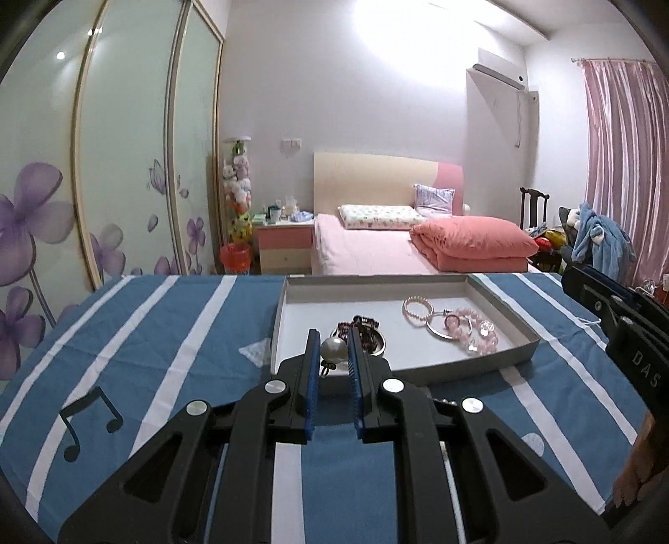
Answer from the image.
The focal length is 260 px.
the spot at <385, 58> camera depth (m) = 1.75
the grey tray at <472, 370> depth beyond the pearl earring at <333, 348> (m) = 0.12
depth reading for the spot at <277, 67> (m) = 1.71
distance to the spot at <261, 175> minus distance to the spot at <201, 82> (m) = 0.73
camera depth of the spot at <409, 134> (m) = 2.08
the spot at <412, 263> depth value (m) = 1.34
